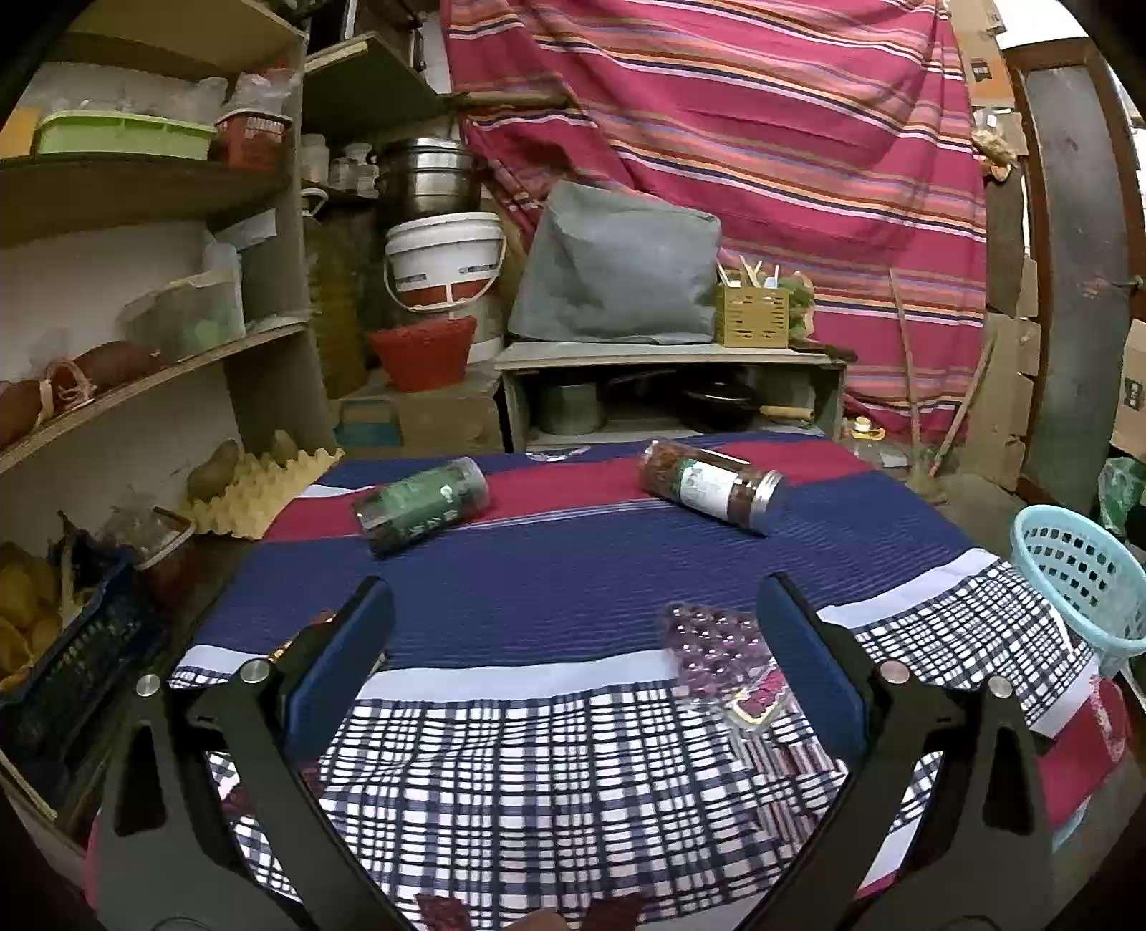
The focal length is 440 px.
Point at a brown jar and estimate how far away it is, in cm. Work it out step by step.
Location: (722, 486)
Endpoints: (698, 511), (717, 453)
Apparent size = √((717 - 698)² + (511 - 453)²) = 61 px
Actual size ≈ 5.6 cm
Distance = focal length · actual size / apparent size = 440 · 5.6 / 61 = 40.4 cm
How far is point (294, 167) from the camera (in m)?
0.57
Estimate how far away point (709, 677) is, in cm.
23.0
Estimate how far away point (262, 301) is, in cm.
67.0
